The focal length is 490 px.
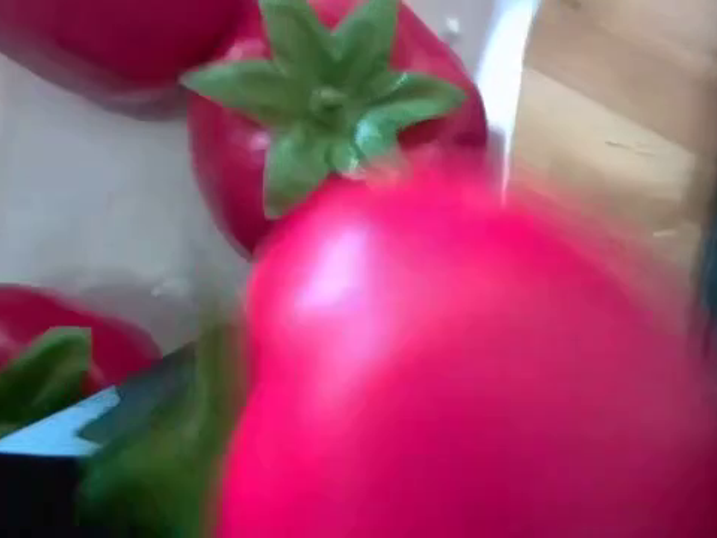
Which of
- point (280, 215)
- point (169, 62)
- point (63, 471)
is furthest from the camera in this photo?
point (169, 62)

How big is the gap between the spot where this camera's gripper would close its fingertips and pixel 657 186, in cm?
14.3

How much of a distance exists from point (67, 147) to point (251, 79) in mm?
84

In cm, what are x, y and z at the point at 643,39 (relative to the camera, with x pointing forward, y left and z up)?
(19.2, -11.3, 9.1)

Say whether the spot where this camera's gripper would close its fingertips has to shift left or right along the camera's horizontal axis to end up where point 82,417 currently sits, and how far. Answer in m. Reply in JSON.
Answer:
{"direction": "left", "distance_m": 0.048}

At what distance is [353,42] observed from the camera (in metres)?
0.094

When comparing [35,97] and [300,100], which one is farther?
[35,97]

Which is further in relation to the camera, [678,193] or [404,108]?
[678,193]

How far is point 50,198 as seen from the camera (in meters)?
0.142

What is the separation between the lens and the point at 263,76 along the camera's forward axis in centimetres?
9.1

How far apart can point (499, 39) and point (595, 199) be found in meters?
0.069

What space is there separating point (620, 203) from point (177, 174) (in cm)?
16.0

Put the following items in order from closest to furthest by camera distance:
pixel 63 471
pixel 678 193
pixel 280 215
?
pixel 63 471 < pixel 280 215 < pixel 678 193

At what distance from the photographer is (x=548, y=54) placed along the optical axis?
181 millimetres

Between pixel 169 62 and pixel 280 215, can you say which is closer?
pixel 280 215

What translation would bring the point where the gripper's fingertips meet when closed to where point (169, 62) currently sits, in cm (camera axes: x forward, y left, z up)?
(1.5, 6.0, 7.1)

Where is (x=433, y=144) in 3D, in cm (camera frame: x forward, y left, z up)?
(10.1, -1.6, 2.6)

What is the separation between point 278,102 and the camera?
9.2 cm

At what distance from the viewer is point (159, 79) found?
0.419 feet

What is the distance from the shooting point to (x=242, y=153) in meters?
0.093

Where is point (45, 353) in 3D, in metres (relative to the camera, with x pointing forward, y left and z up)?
(0.101, 0.065, -0.018)

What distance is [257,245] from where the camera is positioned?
0.318 feet

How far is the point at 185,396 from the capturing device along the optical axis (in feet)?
0.248

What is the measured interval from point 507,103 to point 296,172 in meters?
0.118

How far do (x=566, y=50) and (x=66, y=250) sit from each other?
0.608ft

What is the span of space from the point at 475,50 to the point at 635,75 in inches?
2.70

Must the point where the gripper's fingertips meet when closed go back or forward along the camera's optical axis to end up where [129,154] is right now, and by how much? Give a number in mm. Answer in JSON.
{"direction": "forward", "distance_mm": 38}
